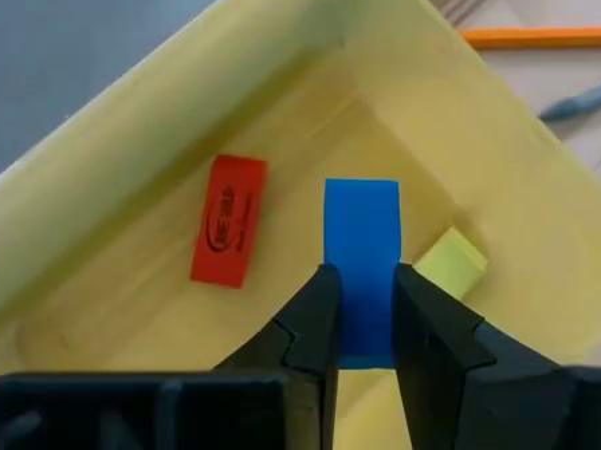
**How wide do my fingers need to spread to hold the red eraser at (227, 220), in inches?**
0.8 in

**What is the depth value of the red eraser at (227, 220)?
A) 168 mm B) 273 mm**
A

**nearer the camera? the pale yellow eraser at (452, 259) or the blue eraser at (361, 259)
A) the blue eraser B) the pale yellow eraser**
A

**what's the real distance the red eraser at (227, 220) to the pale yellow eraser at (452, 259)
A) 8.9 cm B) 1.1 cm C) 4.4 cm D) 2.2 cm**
A

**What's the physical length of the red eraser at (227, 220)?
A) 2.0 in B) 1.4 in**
A

